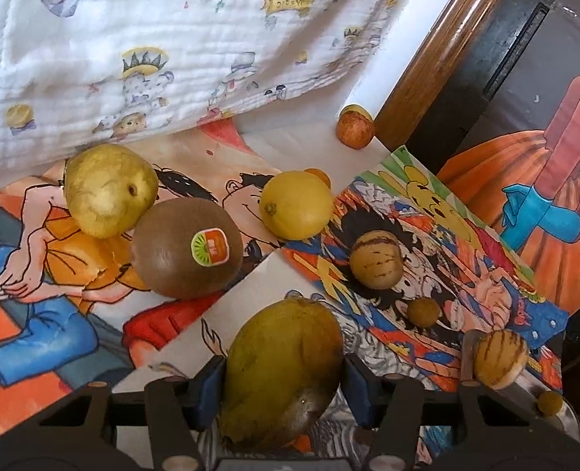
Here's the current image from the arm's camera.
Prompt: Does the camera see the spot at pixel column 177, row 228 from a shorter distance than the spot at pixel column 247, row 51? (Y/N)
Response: Y

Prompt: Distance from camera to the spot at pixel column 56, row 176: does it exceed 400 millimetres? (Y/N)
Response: N

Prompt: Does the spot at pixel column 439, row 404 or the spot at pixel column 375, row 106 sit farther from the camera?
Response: The spot at pixel column 375, row 106

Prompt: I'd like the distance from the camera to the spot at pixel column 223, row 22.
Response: Approximately 202 millimetres

